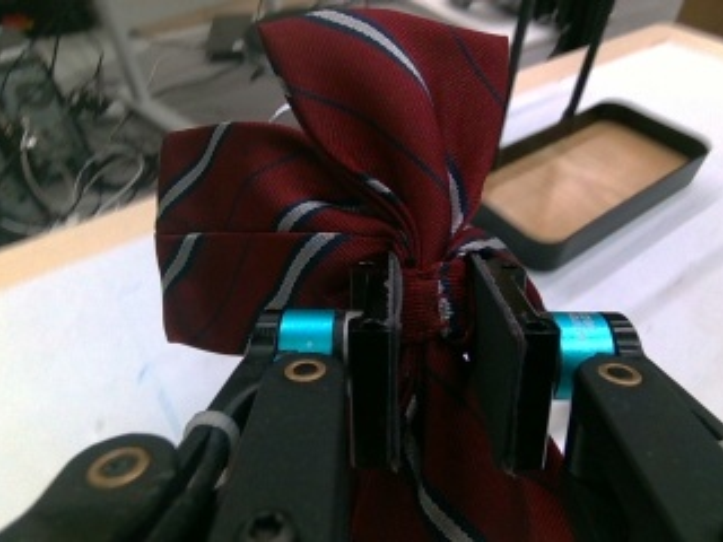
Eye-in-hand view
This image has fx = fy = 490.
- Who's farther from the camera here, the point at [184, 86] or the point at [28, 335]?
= point at [184, 86]
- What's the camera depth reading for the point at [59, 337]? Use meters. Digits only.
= 0.300
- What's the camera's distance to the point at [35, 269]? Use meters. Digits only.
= 0.355
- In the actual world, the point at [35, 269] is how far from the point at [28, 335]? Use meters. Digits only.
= 0.073
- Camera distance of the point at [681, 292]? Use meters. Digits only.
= 0.308
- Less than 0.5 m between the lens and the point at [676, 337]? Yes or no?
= Yes.
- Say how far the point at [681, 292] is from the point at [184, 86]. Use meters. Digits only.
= 1.998
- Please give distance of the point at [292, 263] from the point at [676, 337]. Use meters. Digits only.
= 0.279
